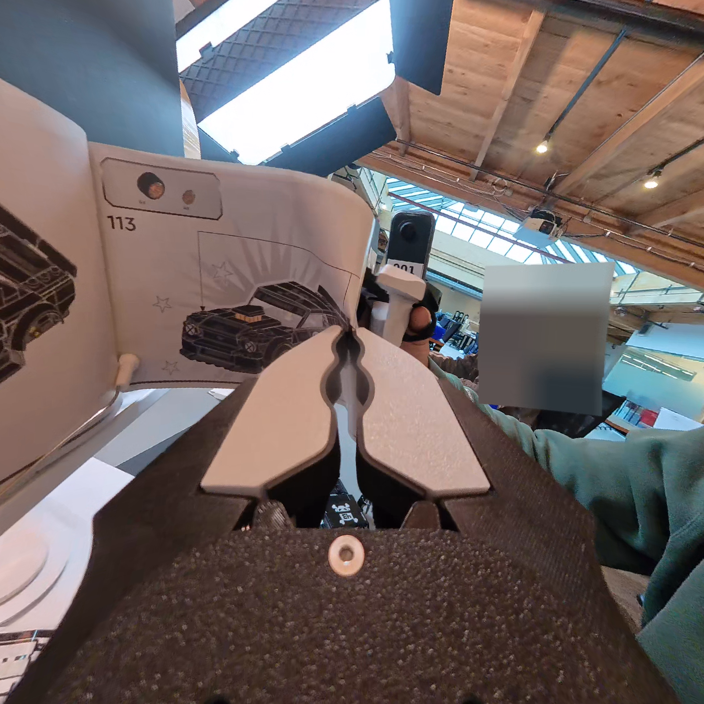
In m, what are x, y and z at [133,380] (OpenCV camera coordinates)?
(-0.125, 0.016, 0.169)

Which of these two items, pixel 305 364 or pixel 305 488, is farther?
pixel 305 364

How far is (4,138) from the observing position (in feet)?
0.296

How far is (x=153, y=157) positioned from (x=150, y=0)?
150 millimetres

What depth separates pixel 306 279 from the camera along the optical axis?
146mm

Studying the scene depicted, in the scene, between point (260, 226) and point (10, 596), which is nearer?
point (260, 226)

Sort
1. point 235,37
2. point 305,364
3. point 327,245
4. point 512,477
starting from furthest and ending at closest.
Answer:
point 235,37 > point 327,245 > point 305,364 > point 512,477

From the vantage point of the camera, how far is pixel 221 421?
0.257ft

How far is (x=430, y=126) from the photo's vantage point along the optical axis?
4328 millimetres

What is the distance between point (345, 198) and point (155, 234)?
0.099 meters

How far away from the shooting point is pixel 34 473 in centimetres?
11.2

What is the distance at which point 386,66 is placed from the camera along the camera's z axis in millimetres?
415

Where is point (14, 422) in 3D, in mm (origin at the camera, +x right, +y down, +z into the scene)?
(-115, 24, 101)

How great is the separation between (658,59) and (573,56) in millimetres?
603

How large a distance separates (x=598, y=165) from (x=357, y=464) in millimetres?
4676

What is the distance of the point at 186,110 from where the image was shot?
252 millimetres

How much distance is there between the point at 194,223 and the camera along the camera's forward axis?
0.481ft

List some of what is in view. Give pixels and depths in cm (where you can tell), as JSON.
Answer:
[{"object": "instruction booklet", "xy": [236, 274], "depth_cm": 15.6}, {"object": "softbox light", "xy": [285, 76]}, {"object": "white holder", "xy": [125, 362], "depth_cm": 15.8}]
